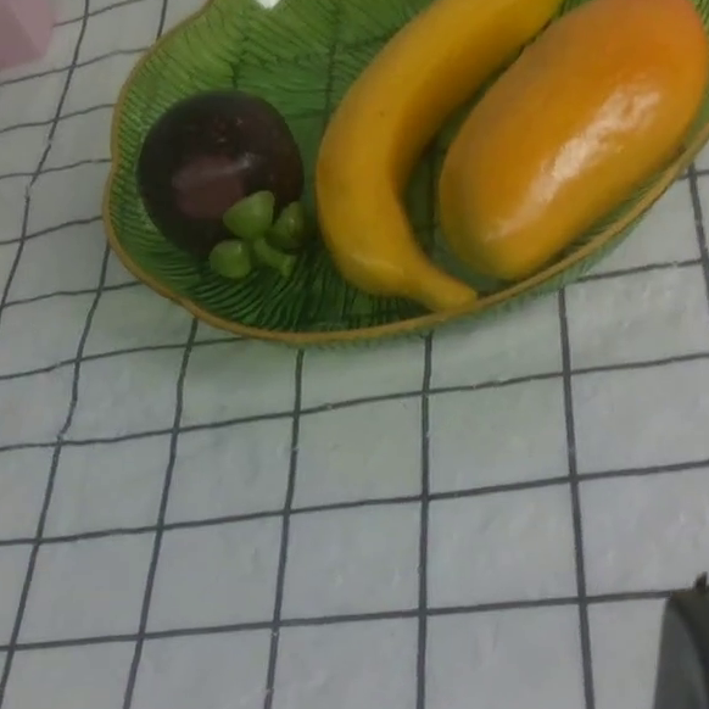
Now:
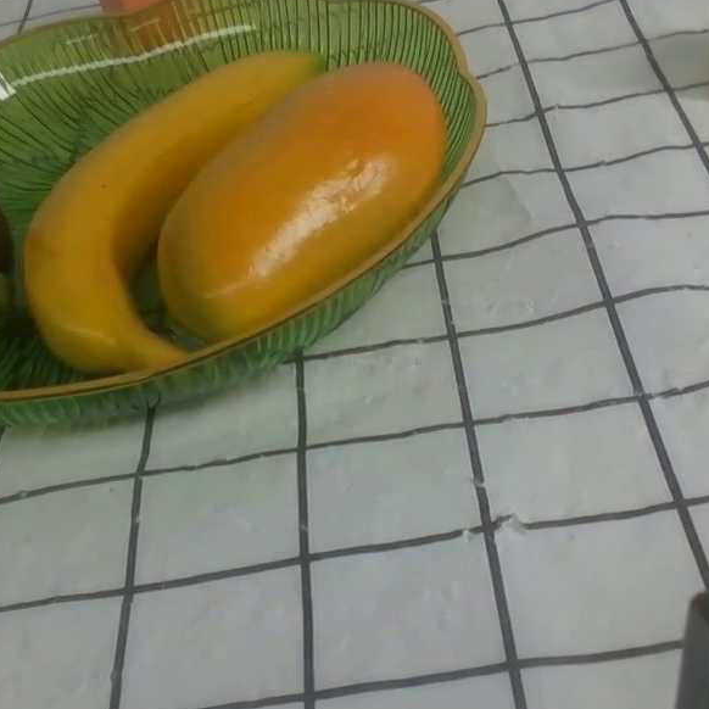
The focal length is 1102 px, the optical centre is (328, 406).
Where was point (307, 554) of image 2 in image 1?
[575, 475]
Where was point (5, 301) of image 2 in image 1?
[302, 227]
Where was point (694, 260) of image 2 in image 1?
out of view
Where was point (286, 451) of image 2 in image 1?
[553, 375]
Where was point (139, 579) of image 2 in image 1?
[433, 488]
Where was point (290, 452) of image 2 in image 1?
[556, 376]
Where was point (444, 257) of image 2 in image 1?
[698, 172]
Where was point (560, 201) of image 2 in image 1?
out of view
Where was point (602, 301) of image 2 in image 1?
out of view
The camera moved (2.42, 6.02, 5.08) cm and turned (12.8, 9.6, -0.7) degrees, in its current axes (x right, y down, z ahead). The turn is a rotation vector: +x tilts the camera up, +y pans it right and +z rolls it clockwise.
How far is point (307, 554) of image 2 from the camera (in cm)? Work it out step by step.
In image 1: (575, 475)
Lens distortion: small
Corrected for the turn = (575, 475) rotated by (-12.8, -9.6, 0.7) degrees = (389, 728)
Disparity in y = 728 - 554 = 174 px
Pixels from centre = 728 - 406 = 322 px
Depth = (focal length * move down - pixels from centre * move ahead) / disparity = (1102 * 6.02 - 322 * 5.08) / 174 = (6634.04 - 1635.76) / 174 = 4998.28 / 174 = 28.7 cm
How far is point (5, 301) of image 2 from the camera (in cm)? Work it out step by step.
In image 1: (302, 227)
Lens distortion: small
Corrected for the turn = (302, 227) rotated by (-12.8, -9.6, 0.7) degrees = (116, 473)
Disparity in y = 473 - 301 = 172 px
Pixels from centre = 473 - 406 = 67 px
Depth = (focal length * move down - pixels from centre * move ahead) / disparity = (1102 * 6.02 - 67 * 5.08) / 172 = (6634.04 - 340.36) / 172 = 6293.68 / 172 = 36.6 cm
